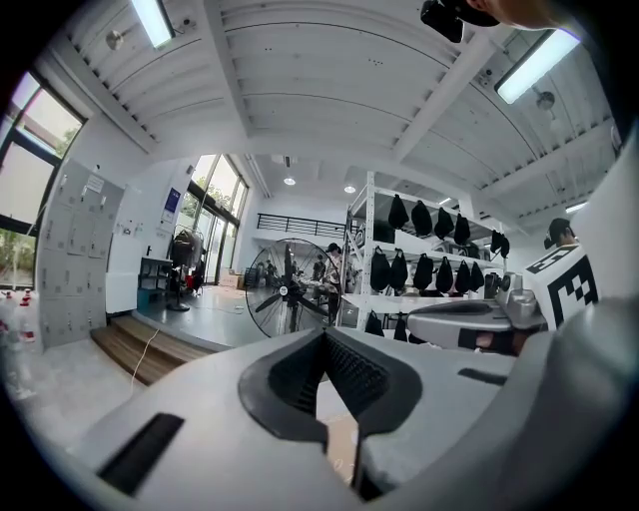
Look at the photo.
Could you check which is nearer to the camera, the point at <237, 131> or the point at <443, 238>? Answer: The point at <443, 238>.
Check whether the point at <211, 236> lies at a greater depth than the point at <394, 198>. (Y/N) Answer: Y.
So how far is the point at <243, 175> from the point at <196, 247>? Answer: 3.72 m.
